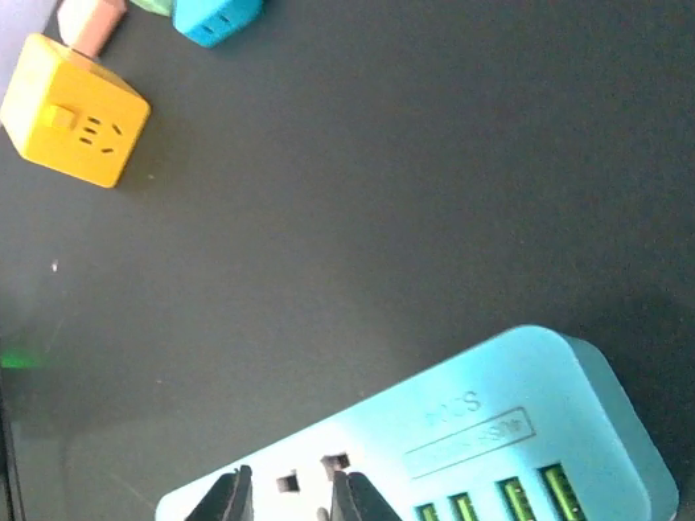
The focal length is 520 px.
Input: To back away from the plug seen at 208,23, should the gripper move toward the left or right side of the image?
Output: Right
Input: Camera's view: is leftward or rightward the way to push the pink socket block seen at 87,23 so it ends up touching the plug?
Output: Rightward
